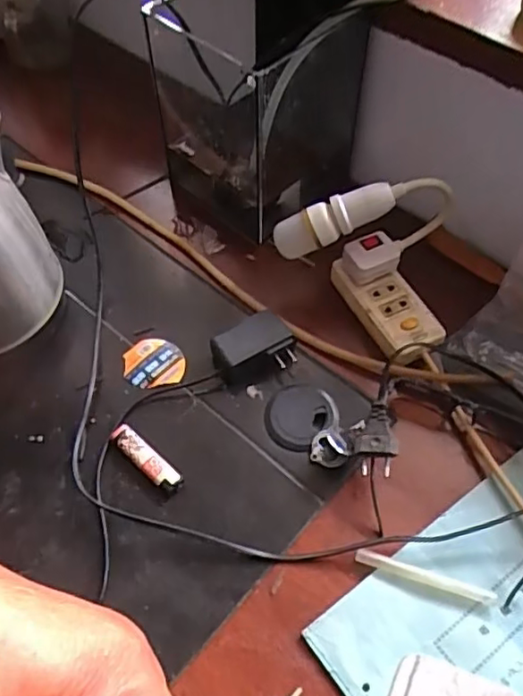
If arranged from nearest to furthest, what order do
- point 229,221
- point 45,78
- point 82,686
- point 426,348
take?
point 82,686, point 426,348, point 229,221, point 45,78

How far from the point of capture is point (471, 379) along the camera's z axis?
0.526 metres

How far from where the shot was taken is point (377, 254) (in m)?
0.562

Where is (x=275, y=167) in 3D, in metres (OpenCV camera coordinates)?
(0.014, -0.176, 0.591)

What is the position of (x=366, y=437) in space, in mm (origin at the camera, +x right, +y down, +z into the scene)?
(84, 72, 490)

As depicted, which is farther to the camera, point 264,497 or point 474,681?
point 264,497

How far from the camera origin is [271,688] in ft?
1.401

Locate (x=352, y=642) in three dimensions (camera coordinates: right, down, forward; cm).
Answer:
(6.6, 21.2, 43.7)

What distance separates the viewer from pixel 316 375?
56.4cm

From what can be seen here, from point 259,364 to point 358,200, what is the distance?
16.8 centimetres

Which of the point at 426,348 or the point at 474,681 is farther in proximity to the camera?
the point at 426,348

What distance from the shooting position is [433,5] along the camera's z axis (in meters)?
0.499

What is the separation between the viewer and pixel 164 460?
1.655ft

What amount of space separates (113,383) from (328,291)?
0.757 ft

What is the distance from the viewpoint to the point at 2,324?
1.751 ft

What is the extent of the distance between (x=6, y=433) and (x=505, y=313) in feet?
1.509

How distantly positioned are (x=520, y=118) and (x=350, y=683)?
47.2 centimetres

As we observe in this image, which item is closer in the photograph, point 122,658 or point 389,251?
point 122,658

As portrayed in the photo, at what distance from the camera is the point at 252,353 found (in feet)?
1.788

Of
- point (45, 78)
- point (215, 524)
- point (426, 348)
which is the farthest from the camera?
point (45, 78)

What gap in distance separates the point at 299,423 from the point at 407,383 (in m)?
0.101

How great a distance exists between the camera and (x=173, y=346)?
0.577 metres

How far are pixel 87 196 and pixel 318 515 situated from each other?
42.4 cm
